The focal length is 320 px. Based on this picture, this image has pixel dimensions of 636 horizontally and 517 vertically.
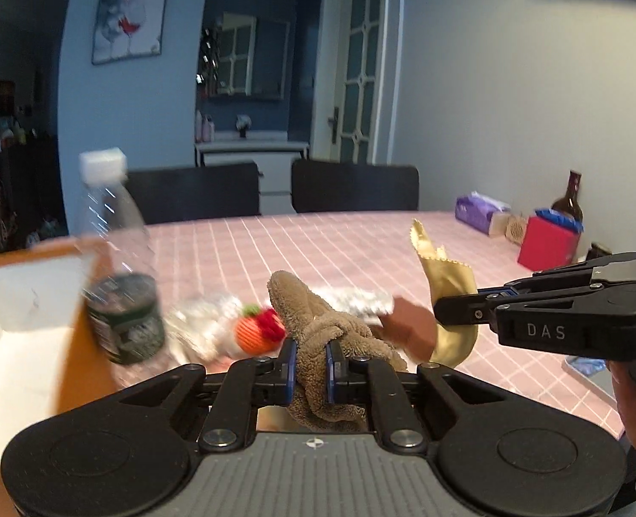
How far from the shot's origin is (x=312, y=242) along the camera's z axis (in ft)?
2.166

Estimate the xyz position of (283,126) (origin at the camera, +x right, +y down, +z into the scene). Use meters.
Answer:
(-0.285, -1.092, 2.472)

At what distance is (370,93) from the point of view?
1.592 m

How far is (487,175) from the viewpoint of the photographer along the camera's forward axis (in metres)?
0.912

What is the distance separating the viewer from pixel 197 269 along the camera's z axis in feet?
1.703

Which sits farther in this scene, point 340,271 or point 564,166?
point 564,166

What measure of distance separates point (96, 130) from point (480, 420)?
6.909 feet

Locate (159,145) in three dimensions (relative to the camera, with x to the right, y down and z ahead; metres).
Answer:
(-0.952, -0.689, 1.663)

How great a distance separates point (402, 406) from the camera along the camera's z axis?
7.0 centimetres

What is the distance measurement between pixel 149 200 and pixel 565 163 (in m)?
1.083

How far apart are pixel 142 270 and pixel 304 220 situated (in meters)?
0.582

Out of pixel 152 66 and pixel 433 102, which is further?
pixel 152 66

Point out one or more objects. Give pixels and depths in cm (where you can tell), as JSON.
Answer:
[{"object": "red box", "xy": [549, 246], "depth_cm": 58.1}, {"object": "water bottle", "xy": [116, 274]}, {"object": "tan plush towel", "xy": [316, 320]}, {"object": "dark bottle", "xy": [568, 197], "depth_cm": 60.8}, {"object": "crocheted orange-and-red toy", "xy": [257, 330], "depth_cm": 29.2}, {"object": "purple tissue pack", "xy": [476, 212], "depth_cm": 84.6}]

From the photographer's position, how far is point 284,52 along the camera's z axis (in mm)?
2199

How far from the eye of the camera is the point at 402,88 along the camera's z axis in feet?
3.998

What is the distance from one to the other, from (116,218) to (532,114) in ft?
3.279

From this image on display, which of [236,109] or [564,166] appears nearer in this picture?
[564,166]

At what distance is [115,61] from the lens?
1.312 meters
